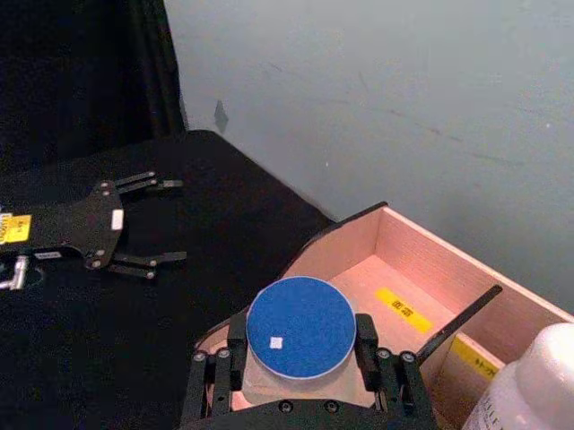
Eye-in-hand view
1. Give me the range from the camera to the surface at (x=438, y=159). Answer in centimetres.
34.1
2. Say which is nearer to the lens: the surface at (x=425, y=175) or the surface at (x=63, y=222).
surface at (x=63, y=222)
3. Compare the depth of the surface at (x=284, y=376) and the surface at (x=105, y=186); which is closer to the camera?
surface at (x=284, y=376)
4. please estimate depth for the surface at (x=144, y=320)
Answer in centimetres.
37.8
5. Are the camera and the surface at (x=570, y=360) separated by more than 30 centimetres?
no
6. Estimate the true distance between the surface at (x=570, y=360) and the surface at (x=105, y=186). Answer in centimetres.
33.3
